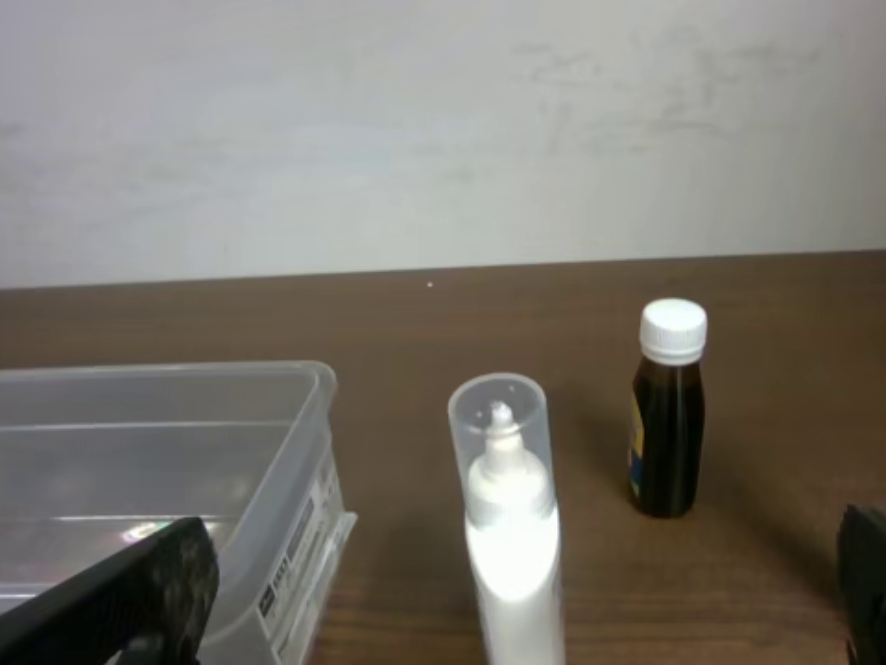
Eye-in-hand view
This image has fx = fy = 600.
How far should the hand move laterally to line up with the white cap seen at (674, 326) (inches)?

That's 3.1 in to the right.

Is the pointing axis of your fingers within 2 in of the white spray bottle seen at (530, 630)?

no

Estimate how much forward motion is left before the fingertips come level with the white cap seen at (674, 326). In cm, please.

About 17.9 cm along the axis.

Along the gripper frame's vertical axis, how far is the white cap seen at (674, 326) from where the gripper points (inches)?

The gripper's vertical error to the white cap seen at (674, 326), expressed in its own frame, is 1.6 in down.

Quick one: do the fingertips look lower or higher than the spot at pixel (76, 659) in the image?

In the image, the fingertips appear higher than the spot at pixel (76, 659).

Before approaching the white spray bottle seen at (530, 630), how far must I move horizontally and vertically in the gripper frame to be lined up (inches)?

Go 0.4 in to the right and 3.9 in down.

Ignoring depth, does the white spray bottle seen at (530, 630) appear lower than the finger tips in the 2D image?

Yes.

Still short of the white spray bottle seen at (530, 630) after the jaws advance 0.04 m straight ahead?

yes

